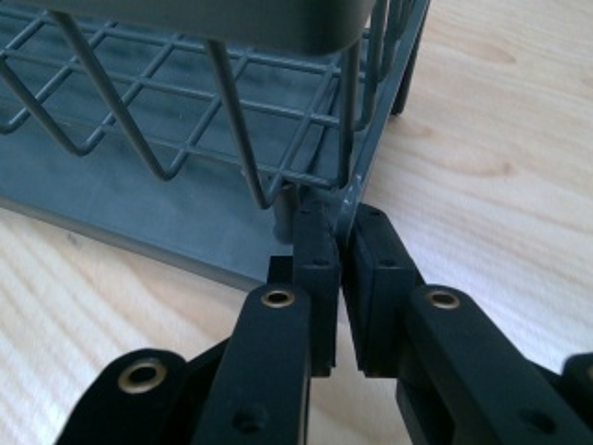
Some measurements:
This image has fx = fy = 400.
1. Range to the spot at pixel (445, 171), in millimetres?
156 mm from the camera.
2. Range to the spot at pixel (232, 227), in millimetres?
120 mm from the camera.
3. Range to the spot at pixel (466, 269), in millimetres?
136 mm from the camera.
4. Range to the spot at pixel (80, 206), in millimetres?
137 mm from the camera.
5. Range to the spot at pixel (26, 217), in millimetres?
160 mm from the camera.
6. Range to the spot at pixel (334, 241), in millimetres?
85 mm from the camera.
